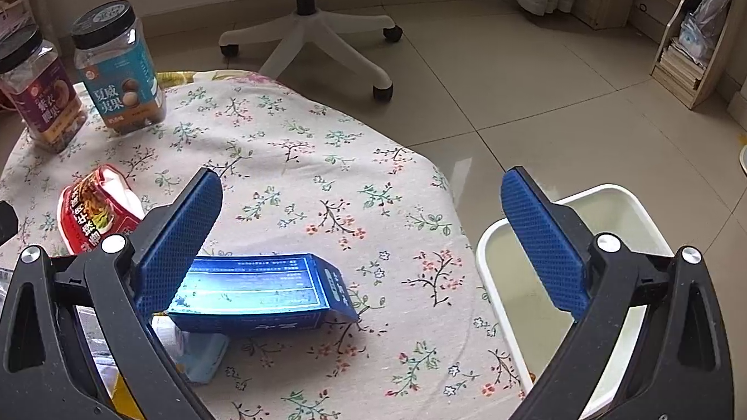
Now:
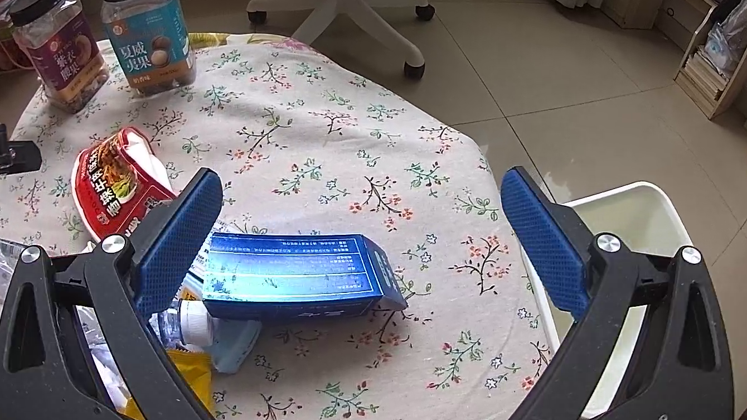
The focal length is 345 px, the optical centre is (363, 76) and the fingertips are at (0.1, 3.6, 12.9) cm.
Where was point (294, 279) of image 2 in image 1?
[247, 294]
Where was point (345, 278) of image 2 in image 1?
[293, 292]
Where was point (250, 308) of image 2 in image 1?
[210, 320]
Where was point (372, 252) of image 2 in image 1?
[322, 269]
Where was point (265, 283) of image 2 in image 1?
[221, 298]
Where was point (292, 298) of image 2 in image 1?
[245, 311]
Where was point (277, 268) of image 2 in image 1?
[232, 285]
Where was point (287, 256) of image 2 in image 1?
[241, 274]
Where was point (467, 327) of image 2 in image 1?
[422, 338]
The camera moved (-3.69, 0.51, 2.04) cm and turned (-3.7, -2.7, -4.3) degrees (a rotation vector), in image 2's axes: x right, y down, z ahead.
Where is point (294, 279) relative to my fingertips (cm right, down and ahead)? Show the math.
Match in image 1: (247, 294)
Lens distortion: too large to triangulate
Depth by eye ≈ 17.7 cm
Right of the camera ≈ -4.1 cm
Down from the camera ≈ 12.1 cm
Offset = (right, down, depth) − fingertips = (-4.1, 12.1, 17.7) − (0.1, 3.6, 12.9) = (-4.2, 8.5, 4.8) cm
Between the fingers? no
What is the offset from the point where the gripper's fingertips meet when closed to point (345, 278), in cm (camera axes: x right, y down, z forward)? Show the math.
Match in image 1: (293, 292)
Lens distortion: too large to triangulate
Depth by eye ≈ 18.8 cm
Right of the camera ≈ -1.1 cm
Down from the camera ≈ 12.5 cm
Offset = (right, down, depth) − fingertips = (-1.1, 12.5, 18.8) − (0.1, 3.6, 12.9) = (-1.2, 8.9, 5.9) cm
Between the fingers? no
